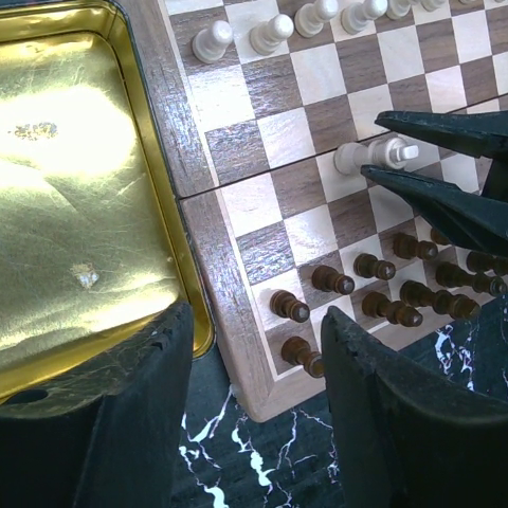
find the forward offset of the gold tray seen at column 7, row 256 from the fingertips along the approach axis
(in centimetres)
approximately 6.5 centimetres
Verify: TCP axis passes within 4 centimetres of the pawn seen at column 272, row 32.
yes
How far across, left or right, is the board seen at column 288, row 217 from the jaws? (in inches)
0.7 inches right
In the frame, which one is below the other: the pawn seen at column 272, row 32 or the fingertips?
the fingertips
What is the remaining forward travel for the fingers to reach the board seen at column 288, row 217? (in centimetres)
approximately 10.6 centimetres
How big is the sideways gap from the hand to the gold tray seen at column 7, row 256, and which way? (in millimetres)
126 millimetres left
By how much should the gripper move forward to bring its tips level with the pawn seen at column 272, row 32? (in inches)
approximately 5.9 inches
